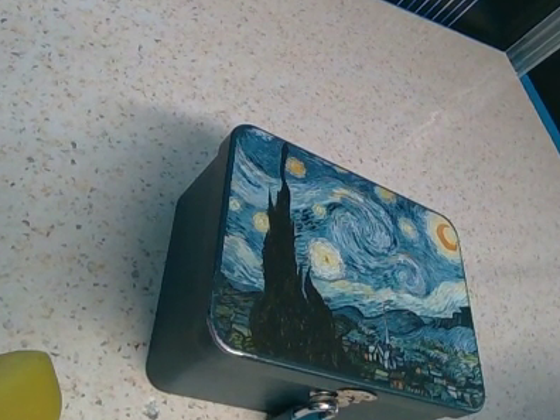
distance from camera to the Starry-Night box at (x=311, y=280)? Measure in inches. A rough figure will do. Say it as you would aloud.
eleven inches
